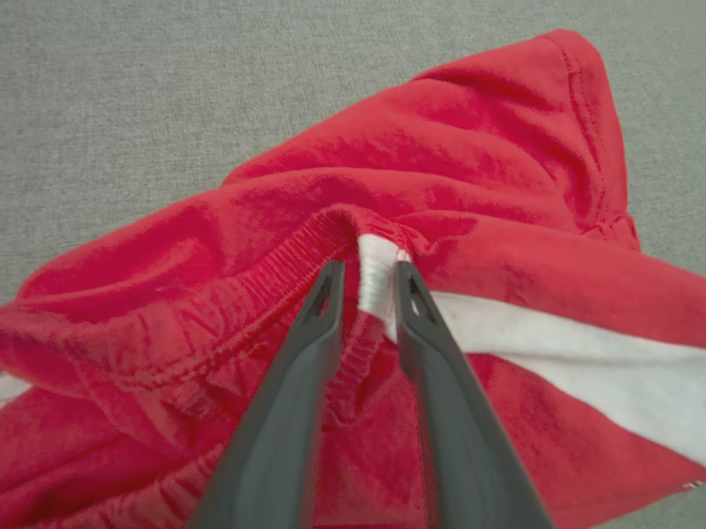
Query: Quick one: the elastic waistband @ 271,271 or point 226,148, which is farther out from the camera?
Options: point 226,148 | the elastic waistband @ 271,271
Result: point 226,148
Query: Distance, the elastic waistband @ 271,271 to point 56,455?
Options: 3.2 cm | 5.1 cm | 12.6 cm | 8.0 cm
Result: 8.0 cm
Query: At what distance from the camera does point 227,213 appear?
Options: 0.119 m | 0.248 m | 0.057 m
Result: 0.119 m
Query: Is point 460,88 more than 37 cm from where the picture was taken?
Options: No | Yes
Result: No
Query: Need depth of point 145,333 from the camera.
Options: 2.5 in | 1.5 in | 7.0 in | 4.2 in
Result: 4.2 in
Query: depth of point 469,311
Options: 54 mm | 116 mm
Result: 116 mm
